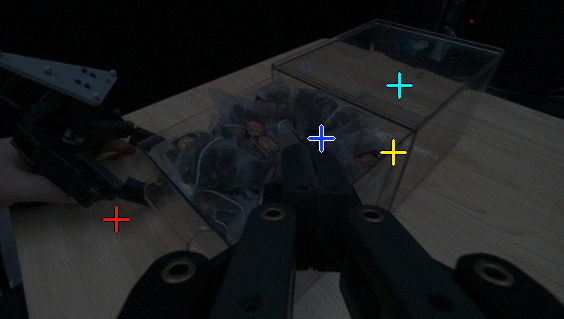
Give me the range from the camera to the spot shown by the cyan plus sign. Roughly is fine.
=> 416mm
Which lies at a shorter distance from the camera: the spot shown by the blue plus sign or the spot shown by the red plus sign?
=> The spot shown by the blue plus sign
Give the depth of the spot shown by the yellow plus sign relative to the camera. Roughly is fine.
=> 207mm
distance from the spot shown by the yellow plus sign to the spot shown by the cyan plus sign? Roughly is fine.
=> 249mm
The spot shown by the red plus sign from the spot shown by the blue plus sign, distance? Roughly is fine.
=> 235mm
